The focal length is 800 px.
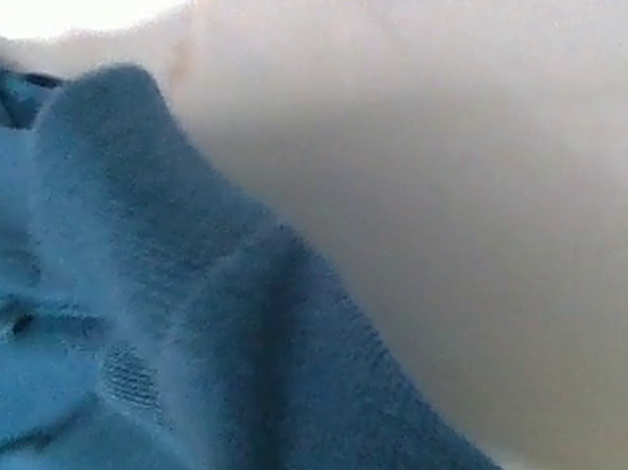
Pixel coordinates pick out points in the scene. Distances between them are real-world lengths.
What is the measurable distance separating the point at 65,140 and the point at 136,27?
3.9cm

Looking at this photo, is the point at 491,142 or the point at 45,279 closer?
the point at 491,142

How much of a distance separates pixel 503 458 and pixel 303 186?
48 millimetres

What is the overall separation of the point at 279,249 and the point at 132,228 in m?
0.019

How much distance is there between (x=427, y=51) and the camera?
103mm

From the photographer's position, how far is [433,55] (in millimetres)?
102

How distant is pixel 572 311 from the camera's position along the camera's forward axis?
0.312ft

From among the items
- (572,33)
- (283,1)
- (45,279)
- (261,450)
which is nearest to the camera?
(261,450)

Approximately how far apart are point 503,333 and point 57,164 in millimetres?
62

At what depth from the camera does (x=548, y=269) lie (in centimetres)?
9.6

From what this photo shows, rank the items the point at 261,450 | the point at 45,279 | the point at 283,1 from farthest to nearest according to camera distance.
the point at 45,279 > the point at 283,1 > the point at 261,450

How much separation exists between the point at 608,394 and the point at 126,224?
0.200 ft

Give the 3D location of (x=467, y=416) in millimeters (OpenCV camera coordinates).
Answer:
(21, 25, 106)

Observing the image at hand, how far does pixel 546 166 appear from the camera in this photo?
0.095 meters

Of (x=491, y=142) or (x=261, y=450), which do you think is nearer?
(x=261, y=450)

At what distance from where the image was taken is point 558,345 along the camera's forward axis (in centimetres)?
9.7

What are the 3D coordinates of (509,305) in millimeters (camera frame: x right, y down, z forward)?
(25, 9, 100)

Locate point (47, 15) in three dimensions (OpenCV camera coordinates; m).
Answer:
(-0.049, -0.040, 0.150)

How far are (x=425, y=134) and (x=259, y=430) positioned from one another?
0.050m

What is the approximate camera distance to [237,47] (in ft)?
0.403

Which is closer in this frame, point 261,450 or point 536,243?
point 261,450

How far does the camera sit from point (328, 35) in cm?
11.2

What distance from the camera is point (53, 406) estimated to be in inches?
5.69
